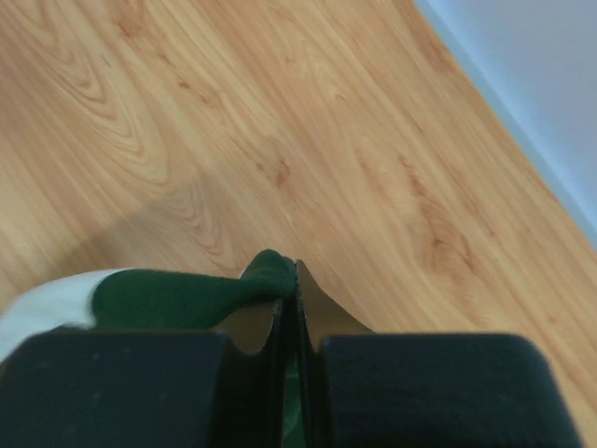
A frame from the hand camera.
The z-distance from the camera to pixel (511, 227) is 36.4 centimeters.
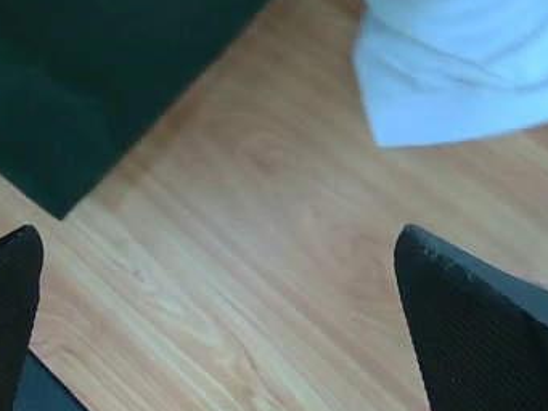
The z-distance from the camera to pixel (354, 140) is 31.0 centimeters.
